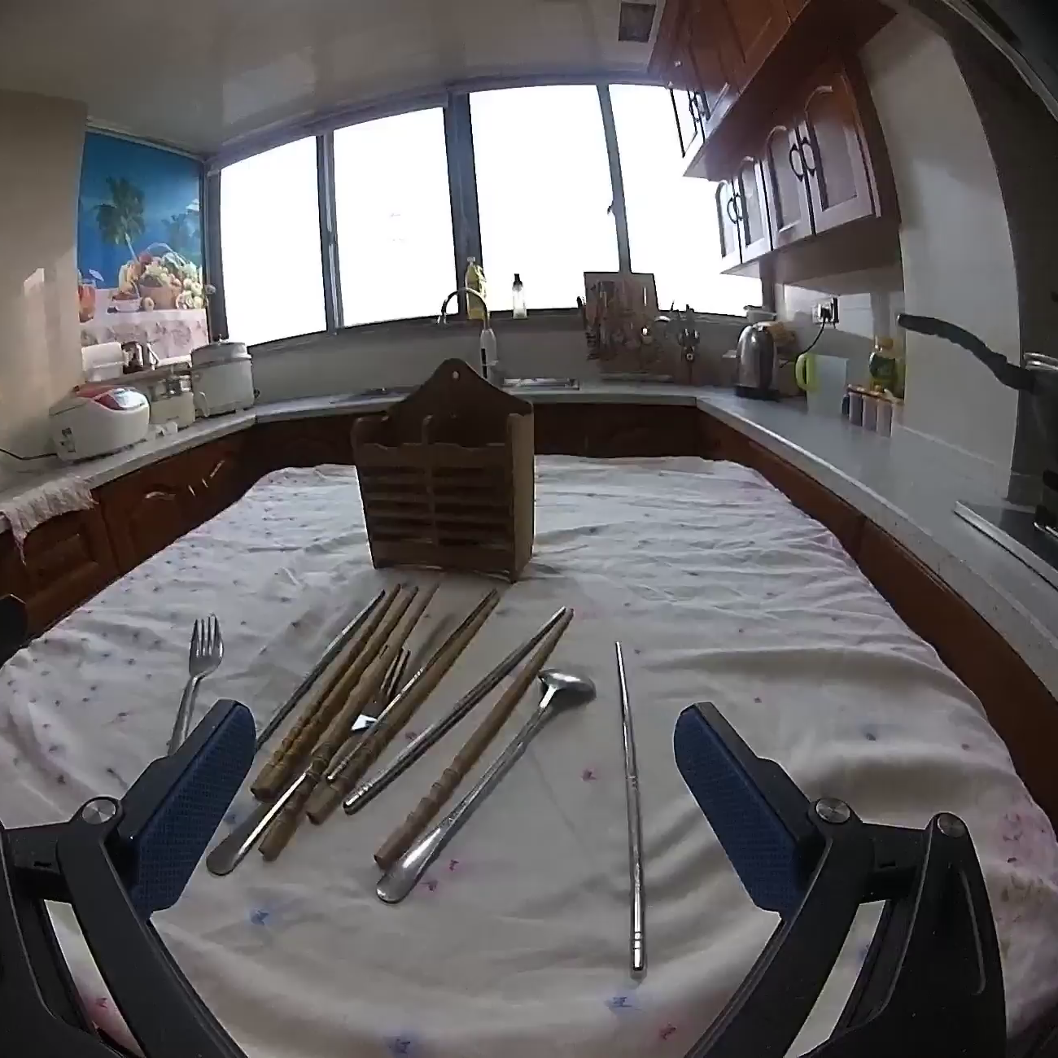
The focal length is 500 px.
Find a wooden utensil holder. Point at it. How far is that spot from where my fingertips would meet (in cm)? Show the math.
Where the fingertips would meet: pixel (466, 696), depth ≈ 12.9 cm
Wooden utensil holder: pixel (445, 465), depth ≈ 40.7 cm
Ahead = object depth − fingertip depth = 40.7 − 12.9 = 27.8 cm
Right of the fingertips ≈ -1.5 cm
Down from the fingertips ≈ -11.3 cm
Distance = √(ahead² + right² + down²) = √(27.8² + (-1.5)² + (-11.3)²) = 30.0 cm
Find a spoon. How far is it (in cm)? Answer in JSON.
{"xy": [567, 692], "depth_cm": 28.3}
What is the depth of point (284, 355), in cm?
212.2
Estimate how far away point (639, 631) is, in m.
0.34
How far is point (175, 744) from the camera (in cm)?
25.1
